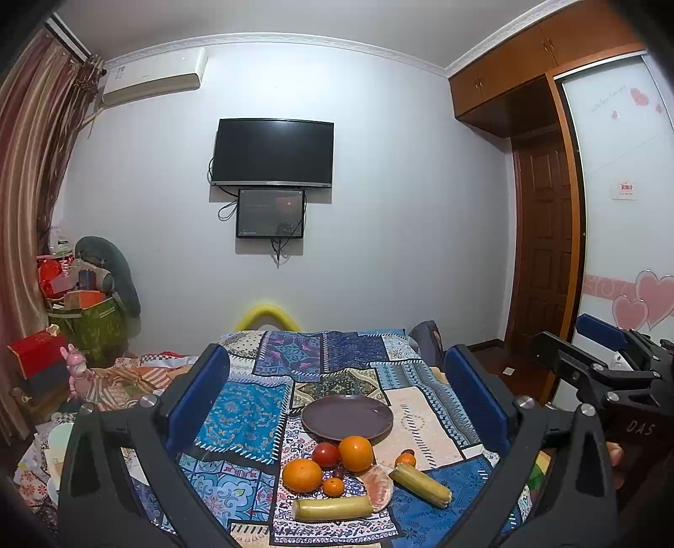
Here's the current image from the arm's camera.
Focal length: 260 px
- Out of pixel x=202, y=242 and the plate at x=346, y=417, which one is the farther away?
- pixel x=202, y=242
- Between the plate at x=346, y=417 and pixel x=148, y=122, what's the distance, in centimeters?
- 198 cm
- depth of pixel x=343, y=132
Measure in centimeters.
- 153 cm
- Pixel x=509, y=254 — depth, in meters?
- 2.02 m
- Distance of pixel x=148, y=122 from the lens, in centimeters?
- 118 cm
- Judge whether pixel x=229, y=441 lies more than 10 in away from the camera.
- yes
